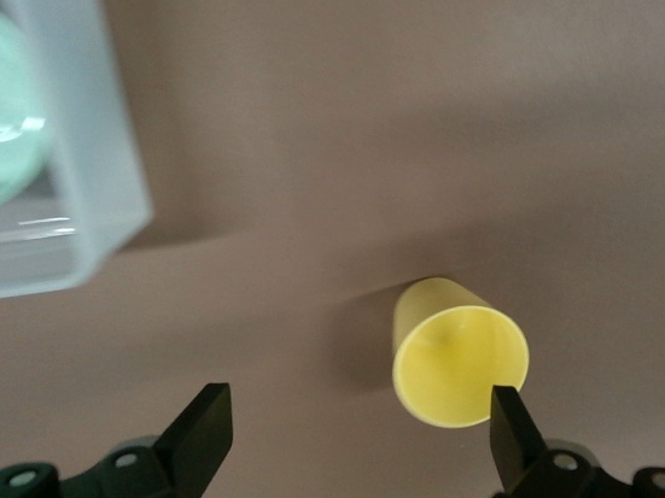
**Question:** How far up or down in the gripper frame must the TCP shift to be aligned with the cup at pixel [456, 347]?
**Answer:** 0.027 metres down.

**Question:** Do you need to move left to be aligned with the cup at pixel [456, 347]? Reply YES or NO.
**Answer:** NO.

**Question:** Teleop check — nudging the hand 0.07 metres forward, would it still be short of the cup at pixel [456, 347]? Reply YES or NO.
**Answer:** YES.

